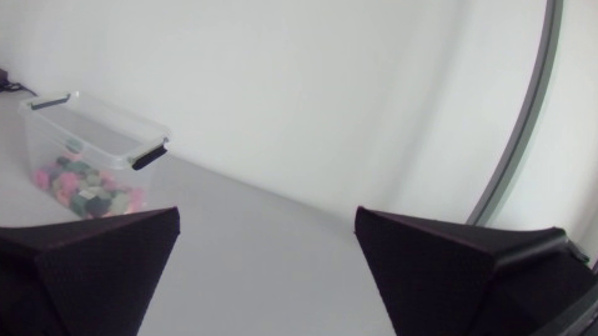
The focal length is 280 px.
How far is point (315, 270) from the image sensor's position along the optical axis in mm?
586

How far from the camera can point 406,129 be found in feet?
2.55

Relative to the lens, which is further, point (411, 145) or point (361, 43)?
point (411, 145)

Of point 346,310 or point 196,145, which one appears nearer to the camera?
point 346,310

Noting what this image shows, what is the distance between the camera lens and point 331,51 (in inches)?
27.49

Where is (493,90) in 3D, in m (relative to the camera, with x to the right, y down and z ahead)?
(0.636, -0.228, 0.735)

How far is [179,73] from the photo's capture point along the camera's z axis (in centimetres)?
70.8

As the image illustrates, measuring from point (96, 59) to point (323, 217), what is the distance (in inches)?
33.92

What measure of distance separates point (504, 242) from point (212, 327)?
41.7cm

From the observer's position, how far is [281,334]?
402mm

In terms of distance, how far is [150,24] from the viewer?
651 mm

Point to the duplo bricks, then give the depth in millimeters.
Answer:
(84, 186), 363 millimeters

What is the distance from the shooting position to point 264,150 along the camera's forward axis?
0.80 meters

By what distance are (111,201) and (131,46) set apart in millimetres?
541

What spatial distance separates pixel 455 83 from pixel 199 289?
32.65 inches

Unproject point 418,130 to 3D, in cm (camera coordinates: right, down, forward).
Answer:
(35.4, -10.3, 78.0)

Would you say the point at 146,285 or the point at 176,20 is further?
the point at 176,20

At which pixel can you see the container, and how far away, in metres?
(96, 138), 0.492 metres

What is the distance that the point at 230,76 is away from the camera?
2.357 ft
